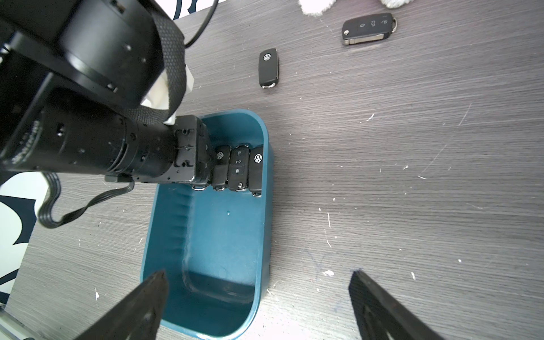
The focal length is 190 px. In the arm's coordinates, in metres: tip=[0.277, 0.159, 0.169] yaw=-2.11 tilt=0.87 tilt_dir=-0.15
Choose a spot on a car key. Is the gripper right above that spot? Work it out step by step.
Car key: pixel (373, 27)
Going straight down, the gripper lands at: (317, 257)
Offset right in the picture ≈ 0.101 m
Offset up in the picture ≈ 0.284 m
Picture right, in the arm's axes = (cos(yaw), sin(yaw)) = (cos(-2.11), sin(-2.11)) = (-0.513, -0.858)
Picture up, in the arm's axes = (-sin(yaw), cos(yaw)) = (0.858, -0.513)
Move = offset right × picture right + offset up × picture up = 0.101 × (-0.513, -0.858) + 0.284 × (0.858, -0.513) = (0.192, -0.232) m
Target = tip + move = (0.277, 0.159) + (0.192, -0.232) = (0.469, -0.073) m
Distance to move = √(0.192² + (-0.232)²) = 0.301 m
Lined up (within 0.02 m)? 0.301 ≥ 0.02, so no
